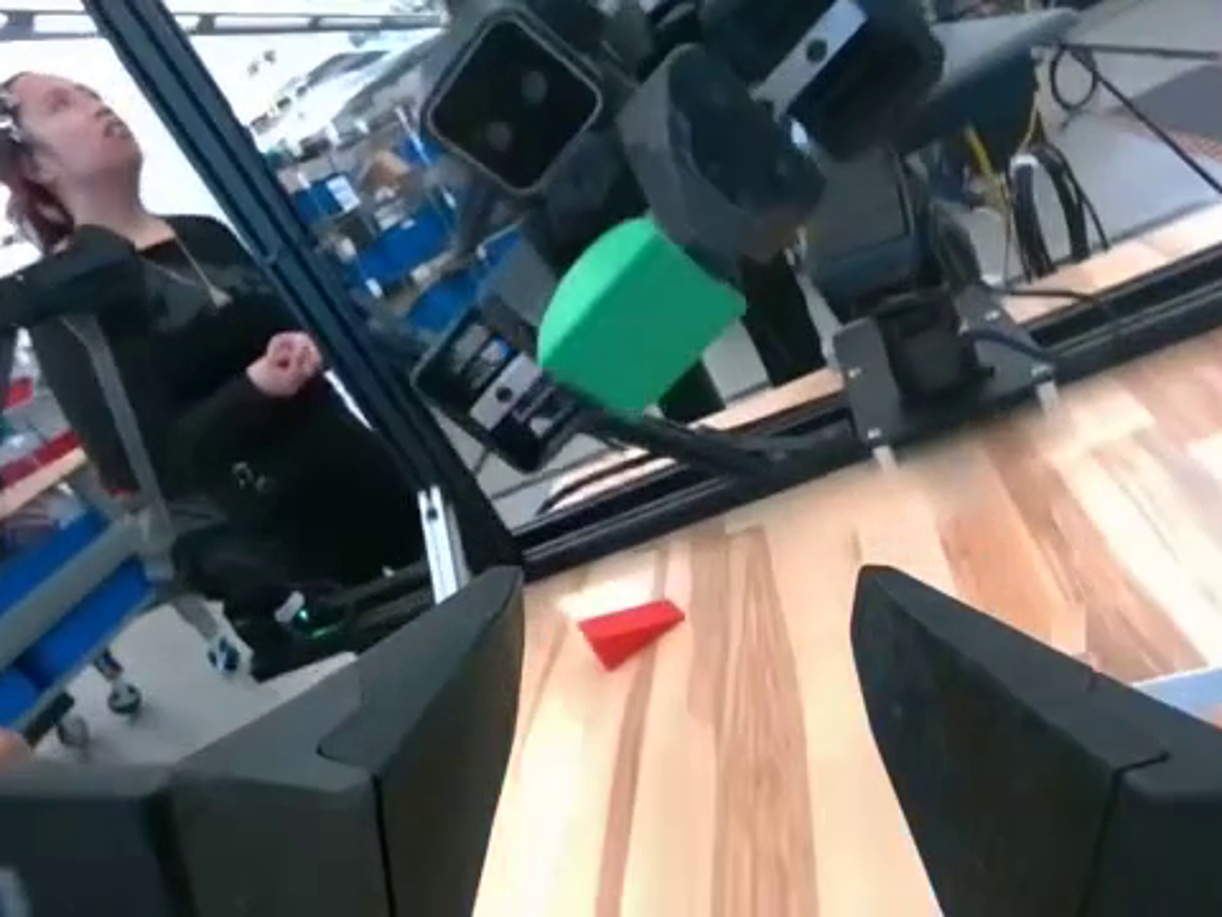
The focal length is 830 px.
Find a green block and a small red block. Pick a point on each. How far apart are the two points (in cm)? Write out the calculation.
Green block: pixel (640, 309), depth ≈ 18.4 cm
Small red block: pixel (617, 632), depth ≈ 51.3 cm
Gap in the image plane ≈ 14.0 cm
Depth gap = 51.3 - 18.4 = 32.9 cm
Distance = √(gap in the image plane² + depth gap²) = √(14.0² + 32.9²) = 35.8 cm
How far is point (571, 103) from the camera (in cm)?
26.2
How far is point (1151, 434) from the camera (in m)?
0.45
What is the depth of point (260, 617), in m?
0.72
